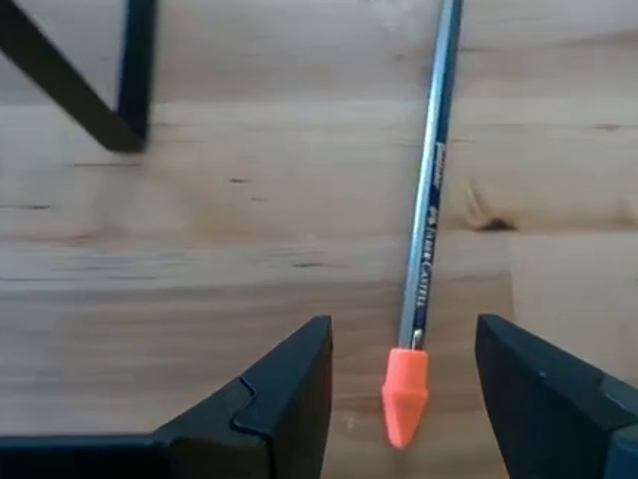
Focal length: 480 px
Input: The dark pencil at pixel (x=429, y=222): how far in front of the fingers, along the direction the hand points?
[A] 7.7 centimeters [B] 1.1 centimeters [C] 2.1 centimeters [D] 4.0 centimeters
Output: [D]
